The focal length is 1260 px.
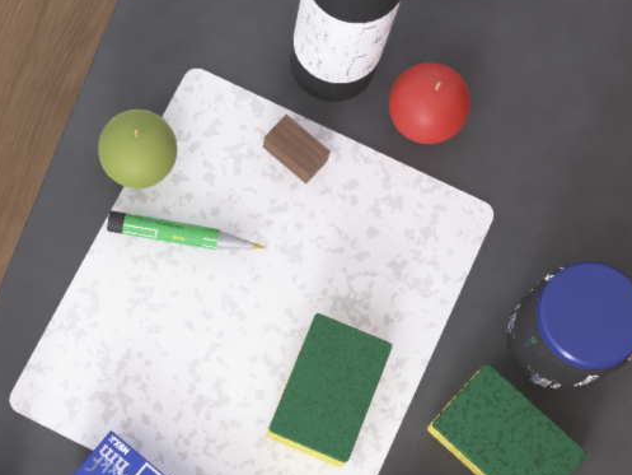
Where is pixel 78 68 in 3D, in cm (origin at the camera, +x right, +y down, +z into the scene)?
(-35.2, -25.1, 184.5)

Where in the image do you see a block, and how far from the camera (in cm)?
[295, 149], 105.1 cm

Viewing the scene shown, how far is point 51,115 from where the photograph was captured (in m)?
1.819

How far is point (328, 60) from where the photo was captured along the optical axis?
1.020 meters

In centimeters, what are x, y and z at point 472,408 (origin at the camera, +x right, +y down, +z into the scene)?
(12.4, 13.5, 100.4)

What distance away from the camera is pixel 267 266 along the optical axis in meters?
1.045

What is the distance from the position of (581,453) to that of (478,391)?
0.305ft

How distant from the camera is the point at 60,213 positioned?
1042 mm

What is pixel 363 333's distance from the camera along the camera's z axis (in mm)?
997

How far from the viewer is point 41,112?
71.60 inches

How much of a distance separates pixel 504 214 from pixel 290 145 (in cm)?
19.2

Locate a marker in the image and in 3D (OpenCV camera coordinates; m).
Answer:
(174,232), at (-0.116, -0.004, 1.027)

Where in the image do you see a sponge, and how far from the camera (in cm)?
[329, 390], 98.1 cm

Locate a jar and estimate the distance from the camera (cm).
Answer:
(576, 326), 95.7 cm

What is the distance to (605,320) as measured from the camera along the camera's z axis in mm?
961

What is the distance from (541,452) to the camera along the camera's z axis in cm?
99.9
